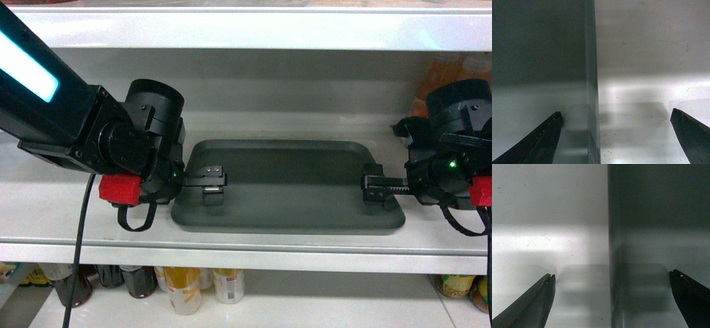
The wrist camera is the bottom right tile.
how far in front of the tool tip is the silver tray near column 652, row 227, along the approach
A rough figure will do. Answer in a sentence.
The forward distance from the fingertips along the gripper's axis to the silver tray near column 652, row 227 is 26 mm.

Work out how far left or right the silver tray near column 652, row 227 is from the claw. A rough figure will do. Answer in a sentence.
Centering the tool tip on the silver tray near column 652, row 227 calls for a sideways translation of 32 mm right.

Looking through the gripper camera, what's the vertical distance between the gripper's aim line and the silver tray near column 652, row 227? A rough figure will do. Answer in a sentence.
Viewed through the wrist-mounted camera, the silver tray near column 652, row 227 is displaced vertically from the gripper's boresight by 26 mm up.

